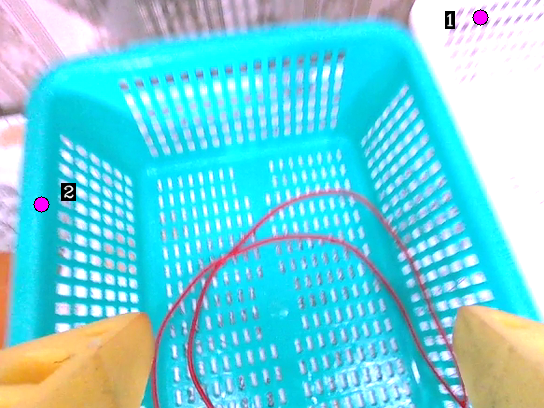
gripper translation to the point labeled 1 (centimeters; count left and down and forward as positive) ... [-15.3, -7.4, 27.0]
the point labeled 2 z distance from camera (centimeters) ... 19.8
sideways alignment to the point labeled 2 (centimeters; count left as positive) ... 14.3
